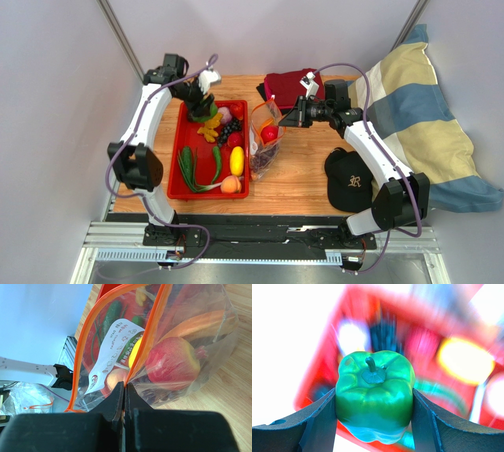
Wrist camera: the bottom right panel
The width of the pepper at (x=373, y=394) is 59 millimeters.
The distance from the camera to the pepper at (x=373, y=394) is 114 millimeters.
